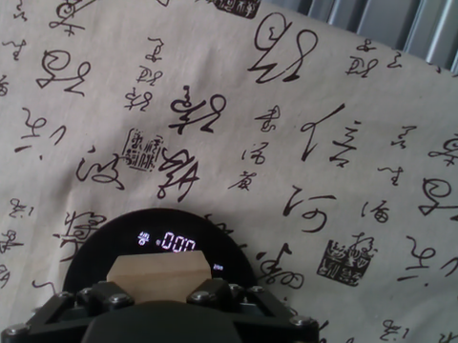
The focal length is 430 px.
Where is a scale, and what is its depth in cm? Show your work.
Pixel: (110, 240)
Edges: (75, 252), (239, 247)
Apparent span = √((239 − 75)² + (252 − 247)²) = 164 px
Real span ≈ 12.1 cm
Depth = focal length × real span / apparent span = 430 × 12.1 / 164 = 31.7 cm
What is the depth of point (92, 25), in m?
0.326
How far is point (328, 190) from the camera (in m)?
0.326
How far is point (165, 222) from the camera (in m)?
0.316
